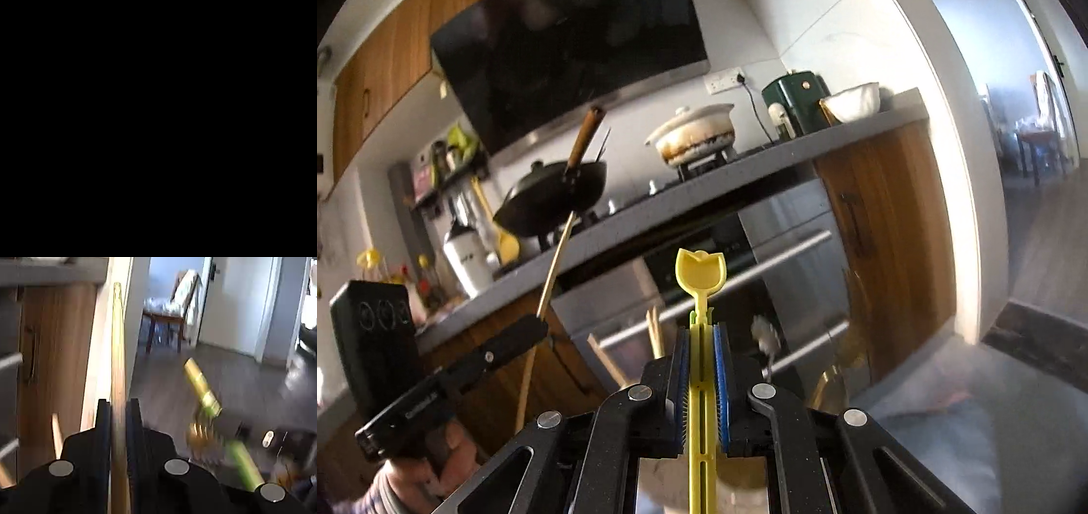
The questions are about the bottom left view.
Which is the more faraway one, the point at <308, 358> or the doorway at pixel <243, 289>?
The point at <308, 358>
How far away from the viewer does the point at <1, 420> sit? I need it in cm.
61.8 centimetres
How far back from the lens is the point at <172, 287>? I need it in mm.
3500 millimetres
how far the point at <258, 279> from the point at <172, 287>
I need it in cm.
107.8 centimetres
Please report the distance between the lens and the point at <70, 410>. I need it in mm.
1021 millimetres
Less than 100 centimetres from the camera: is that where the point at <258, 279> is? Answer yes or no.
No
